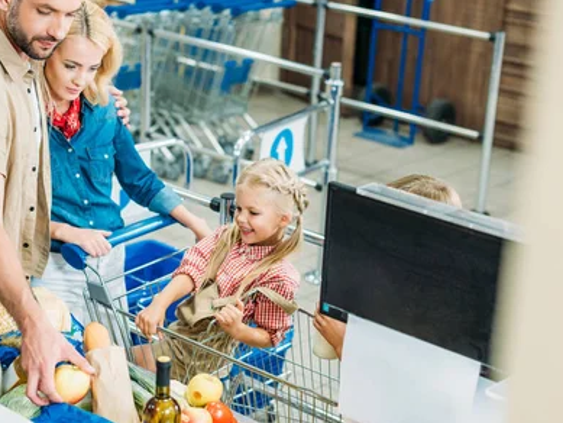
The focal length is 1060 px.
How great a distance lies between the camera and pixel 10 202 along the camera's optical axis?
285 cm

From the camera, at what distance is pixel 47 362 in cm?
215

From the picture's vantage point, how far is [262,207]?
3.14m

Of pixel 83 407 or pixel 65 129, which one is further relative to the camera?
pixel 65 129

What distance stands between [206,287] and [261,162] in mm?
414

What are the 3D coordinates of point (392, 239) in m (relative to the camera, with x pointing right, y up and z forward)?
(0.20, -0.05, 1.90)

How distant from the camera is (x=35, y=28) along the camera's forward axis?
2713 mm

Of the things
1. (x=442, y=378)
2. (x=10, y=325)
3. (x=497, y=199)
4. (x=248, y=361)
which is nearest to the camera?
(x=442, y=378)

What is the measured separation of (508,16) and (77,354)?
6.71 meters

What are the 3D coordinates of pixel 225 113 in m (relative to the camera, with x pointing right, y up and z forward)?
(-0.42, 0.72, 7.83)

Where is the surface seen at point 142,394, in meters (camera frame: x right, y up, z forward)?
(-0.30, -0.39, 2.24)

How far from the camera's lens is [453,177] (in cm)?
774

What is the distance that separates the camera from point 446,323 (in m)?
1.87

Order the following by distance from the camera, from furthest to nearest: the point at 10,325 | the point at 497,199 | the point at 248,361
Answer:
the point at 497,199
the point at 248,361
the point at 10,325

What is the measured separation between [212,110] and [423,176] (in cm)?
510

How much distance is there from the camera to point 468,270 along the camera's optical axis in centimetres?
180

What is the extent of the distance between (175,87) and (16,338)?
5341 millimetres

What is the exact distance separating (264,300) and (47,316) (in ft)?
2.72

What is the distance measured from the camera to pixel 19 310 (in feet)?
7.61

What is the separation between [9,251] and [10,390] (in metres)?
0.38

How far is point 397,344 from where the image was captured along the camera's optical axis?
195 centimetres

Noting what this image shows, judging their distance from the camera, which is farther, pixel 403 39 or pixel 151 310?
pixel 403 39
